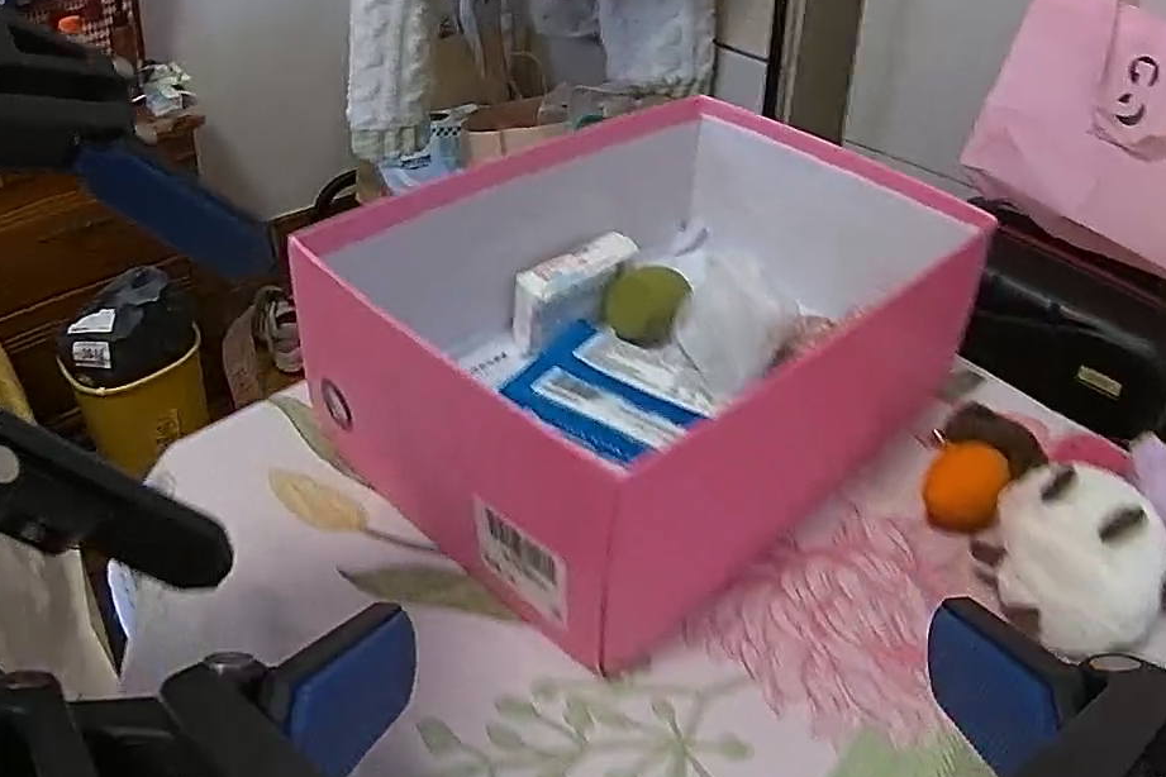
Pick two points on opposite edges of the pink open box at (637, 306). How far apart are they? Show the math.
True size ≈ 23.6 cm
Edges: (502, 157), (818, 507)
Size in the image = sqrt((818 - 502)^2 + (507 - 157)^2) = 472 px
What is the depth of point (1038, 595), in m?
0.366
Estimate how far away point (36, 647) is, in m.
0.721
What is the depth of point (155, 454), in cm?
123.2
